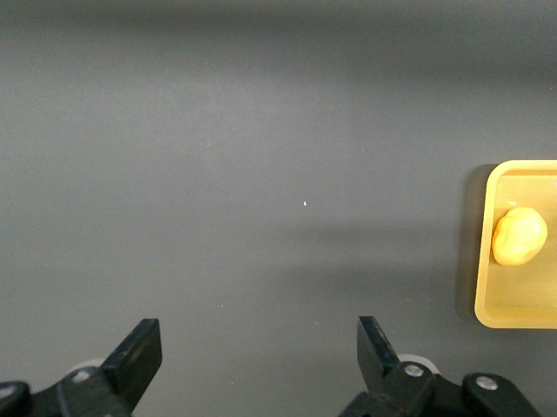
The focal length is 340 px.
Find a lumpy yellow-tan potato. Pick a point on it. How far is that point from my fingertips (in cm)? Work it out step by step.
Where the fingertips would meet: at (260, 339), depth ≈ 16.4 cm
Lumpy yellow-tan potato: at (520, 232), depth ≈ 48.1 cm
Forward = object depth - fingertip depth = 48.1 - 16.4 = 31.7 cm
Right of the fingertips ≈ 35.5 cm
Down from the fingertips ≈ -3.3 cm
Total distance = √(forward² + right² + down²) = √(31.7² + 35.5² + (-3.3)²) = 47.7 cm
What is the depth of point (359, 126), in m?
0.508
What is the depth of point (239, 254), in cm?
54.6
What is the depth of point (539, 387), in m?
0.572
